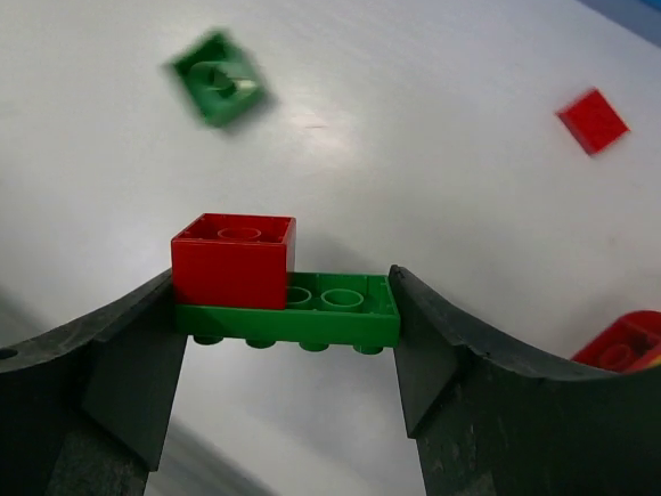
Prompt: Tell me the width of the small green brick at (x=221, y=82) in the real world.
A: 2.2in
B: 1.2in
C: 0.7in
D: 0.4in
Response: B

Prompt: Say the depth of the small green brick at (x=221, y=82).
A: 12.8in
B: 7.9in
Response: B

